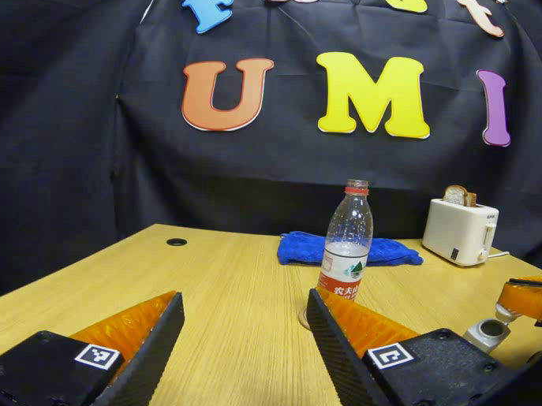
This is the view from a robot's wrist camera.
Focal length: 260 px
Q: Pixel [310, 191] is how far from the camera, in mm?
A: I'd estimate 688 mm.
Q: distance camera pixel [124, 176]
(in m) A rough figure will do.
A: That's 0.73 m.
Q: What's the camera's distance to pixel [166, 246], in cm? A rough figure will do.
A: Pixel [166, 246] sits about 54 cm away.
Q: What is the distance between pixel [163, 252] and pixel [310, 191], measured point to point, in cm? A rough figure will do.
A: Looks like 42 cm.
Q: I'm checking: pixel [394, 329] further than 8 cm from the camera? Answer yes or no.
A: yes
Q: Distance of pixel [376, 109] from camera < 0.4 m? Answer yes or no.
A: no
